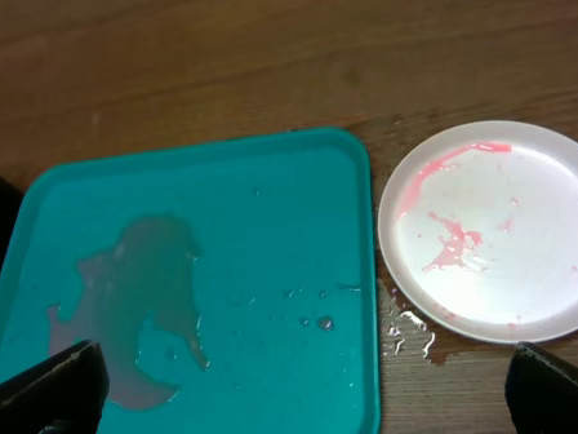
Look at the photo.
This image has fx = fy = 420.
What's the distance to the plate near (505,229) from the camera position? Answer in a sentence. The camera's distance to the plate near (505,229) comes out to 33.6 cm.
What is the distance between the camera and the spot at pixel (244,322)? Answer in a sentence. The estimated depth of the spot at pixel (244,322) from the camera is 38.0 cm.
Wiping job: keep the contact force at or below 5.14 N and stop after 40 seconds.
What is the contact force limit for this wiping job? 5.14 N
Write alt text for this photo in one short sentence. A wet teal tray and a white plate with pink smears sit on a wooden table.
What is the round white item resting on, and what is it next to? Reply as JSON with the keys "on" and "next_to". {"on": "wooden table", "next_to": "teal tray"}
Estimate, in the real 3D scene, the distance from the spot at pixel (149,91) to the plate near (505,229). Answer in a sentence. The 3D distance between the spot at pixel (149,91) and the plate near (505,229) comes to 44.5 cm.
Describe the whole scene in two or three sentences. A teal tray with a puddle of liquid and scattered drops lies on a brown wooden surface. To its right is a round white plate marked with pink smears, with some liquid spilled on the wood between them. Dark gripper fingers show at the lower left and lower right edges.
